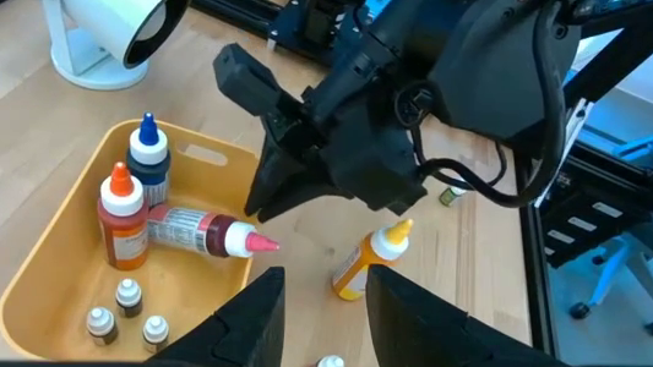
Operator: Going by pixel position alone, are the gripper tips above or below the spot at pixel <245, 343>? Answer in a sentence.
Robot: The gripper tips appear above the spot at pixel <245, 343> in the shot.
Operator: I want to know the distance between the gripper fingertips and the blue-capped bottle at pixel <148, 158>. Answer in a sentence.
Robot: It's 22.6 centimeters.
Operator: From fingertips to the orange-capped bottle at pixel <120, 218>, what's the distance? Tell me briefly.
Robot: Around 21.1 centimeters to the orange-capped bottle at pixel <120, 218>.
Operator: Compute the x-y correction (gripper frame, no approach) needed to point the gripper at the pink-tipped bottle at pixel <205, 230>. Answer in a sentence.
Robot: To line the gripper up with the pink-tipped bottle at pixel <205, 230> in its own frame, it should move 7.7 centimeters to the left and 6.3 centimeters down.
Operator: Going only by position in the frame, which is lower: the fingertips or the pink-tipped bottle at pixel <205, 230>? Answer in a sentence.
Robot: The fingertips are lower in the frame.
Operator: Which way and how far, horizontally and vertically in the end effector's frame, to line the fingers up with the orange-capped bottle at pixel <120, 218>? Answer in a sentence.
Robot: The alignment correction needed for the orange-capped bottle at pixel <120, 218> in the gripper's own frame is 12.8 centimeters to the left and 4.0 centimeters down.
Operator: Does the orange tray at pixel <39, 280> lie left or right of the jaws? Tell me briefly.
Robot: Left, judging by the image.
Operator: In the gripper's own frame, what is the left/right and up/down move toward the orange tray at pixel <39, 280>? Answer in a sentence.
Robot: To center the orange tray at pixel <39, 280> on the tool axis, the gripper moves 17.2 centimeters to the left and 7.2 centimeters down.
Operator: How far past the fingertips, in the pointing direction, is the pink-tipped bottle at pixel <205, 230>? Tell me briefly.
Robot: Still 19.7 centimeters.
